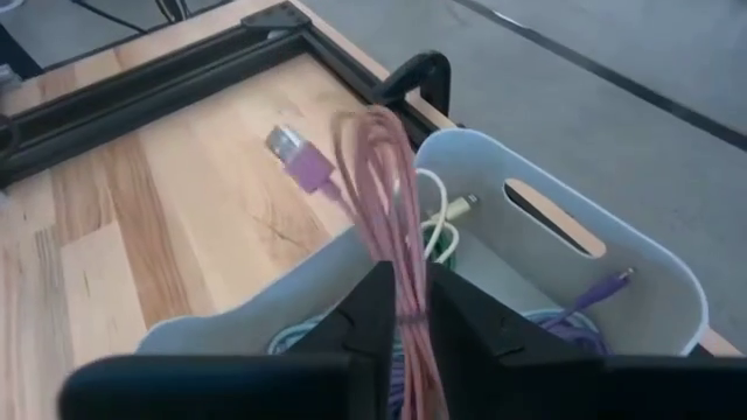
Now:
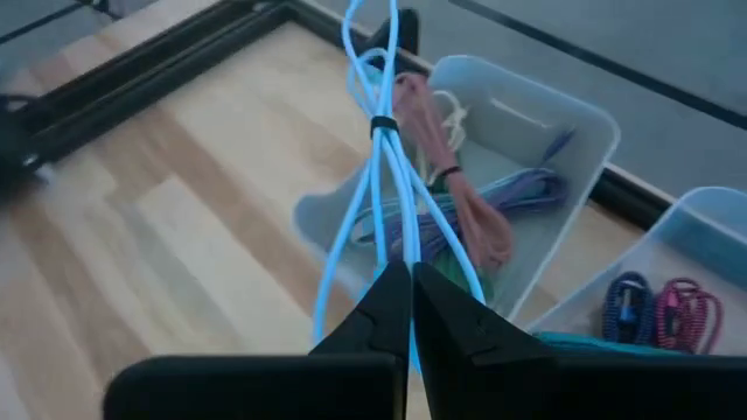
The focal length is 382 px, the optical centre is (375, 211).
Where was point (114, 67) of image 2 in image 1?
[105, 86]
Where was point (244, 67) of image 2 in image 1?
[239, 101]
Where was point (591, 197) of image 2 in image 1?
hidden
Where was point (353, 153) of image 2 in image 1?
[320, 231]
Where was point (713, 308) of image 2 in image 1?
out of view
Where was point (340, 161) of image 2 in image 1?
[301, 239]
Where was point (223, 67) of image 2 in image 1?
[218, 98]
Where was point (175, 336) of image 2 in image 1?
out of view
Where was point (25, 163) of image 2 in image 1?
out of view
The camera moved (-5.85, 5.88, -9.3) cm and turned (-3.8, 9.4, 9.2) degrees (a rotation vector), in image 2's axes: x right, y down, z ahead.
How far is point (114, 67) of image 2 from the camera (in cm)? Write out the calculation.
Match in image 1: (105, 86)
Lens distortion: small
Corrected for the turn = (105, 86) rotated by (3.8, -9.4, -9.2) degrees = (-34, 94)
Parallax in x = -34 − 114 = -148 px
Pixels from centre = -34 − 375 = -409 px
Depth = (focal length × move right − pixels from centre × move ahead) ÷ parallax = (382 × (-5.85) − (-409) × (-9.3)) ÷ (-148) = (-2234.7 − 3803.7) ÷ (-148) = -6038.4 ÷ (-148) = 40.8 cm
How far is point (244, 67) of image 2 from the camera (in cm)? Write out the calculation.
Match in image 1: (239, 101)
Lens distortion: small
Corrected for the turn = (239, 101) rotated by (3.8, -9.4, -9.2) degrees = (139, 94)
Parallax in x = 139 − 244 = -105 px
Pixels from centre = 139 − 375 = -236 px
Depth = (focal length × move right − pixels from centre × move ahead) ÷ parallax = (382 × (-5.85) − (-236) × (-9.3)) ÷ (-105) = (-2234.7 − 2194.8) ÷ (-105) = -4429.5 ÷ (-105) = 42.2 cm
